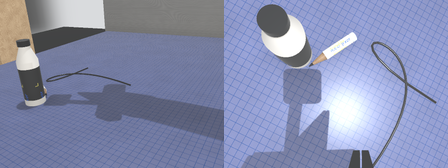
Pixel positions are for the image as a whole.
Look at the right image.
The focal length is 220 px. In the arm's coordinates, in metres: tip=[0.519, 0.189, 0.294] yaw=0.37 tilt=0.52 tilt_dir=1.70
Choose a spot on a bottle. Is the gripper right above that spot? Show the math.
Bottle: at (284, 36)
Where the gripper would land: (340, 117)
Error right in the image ≈ -0.066 m
Error up in the image ≈ 0.098 m
Image right, in the arm's axes = (cos(yaw), sin(yaw)) = (cos(0.37), sin(0.37)) = (0.932, 0.362)
Image up, in the arm's axes = (-sin(yaw), cos(yaw)) = (-0.362, 0.932)
Move = error right × image right + error up × image up = -0.066 × (0.932, 0.362) + 0.098 × (-0.362, 0.932) = (-0.097, 0.067) m
Goal = tip + move = (0.519, 0.189) + (-0.097, 0.067) = (0.422, 0.256) m
Length of the move = √((-0.097)² + 0.067²) = 0.118 m
Lined up (within 0.02 m)? 0.118 ≥ 0.02, so no
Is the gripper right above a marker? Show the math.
Marker: at (335, 48)
Where the gripper would land: (340, 117)
Error right in the image ≈ -0.008 m
Error up in the image ≈ 0.118 m
Image right, in the arm's axes = (cos(yaw), sin(yaw)) = (cos(0.37), sin(0.37)) = (0.932, 0.362)
Image up, in the arm's axes = (-sin(yaw), cos(yaw)) = (-0.362, 0.932)
Move = error right × image right + error up × image up = -0.008 × (0.932, 0.362) + 0.118 × (-0.362, 0.932) = (-0.050, 0.107) m
Goal = tip + move = (0.519, 0.189) + (-0.050, 0.107) = (0.469, 0.296) m
Length of the move = √((-0.050)² + 0.107²) = 0.118 m
Lined up (within 0.02 m)? 0.118 ≥ 0.02, so no
